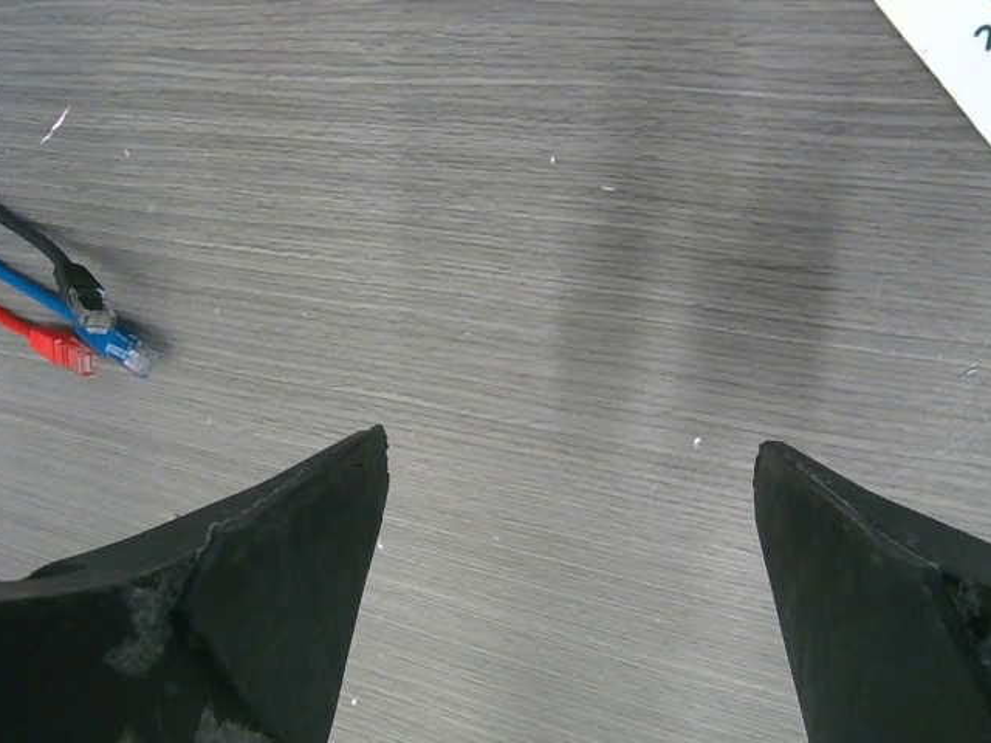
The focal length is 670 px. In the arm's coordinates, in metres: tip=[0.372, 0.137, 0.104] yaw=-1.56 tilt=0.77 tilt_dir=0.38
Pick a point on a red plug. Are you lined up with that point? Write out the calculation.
Red plug: at (54, 341)
Where the gripper would land if it went straight down: (653, 379)
Error right in the image: about -0.278 m
Error up in the image: about 0.002 m
Image right, in the arm's axes = (cos(yaw), sin(yaw)) = (cos(-1.56), sin(-1.56)) = (0.011, -1.000)
Image up, in the arm's axes = (-sin(yaw), cos(yaw)) = (1.000, 0.011)
Move = error right * image right + error up * image up = -0.278 * (0.011, -1.000) + 0.002 * (1.000, 0.011) = (-0.001, 0.278) m
Target = tip + move = (0.372, 0.137) + (-0.001, 0.278) = (0.371, 0.415) m
Length of the move = sqrt((-0.001)^2 + 0.278^2) = 0.278 m
Lined up (within 0.02 m)? 0.278 >= 0.02, so no
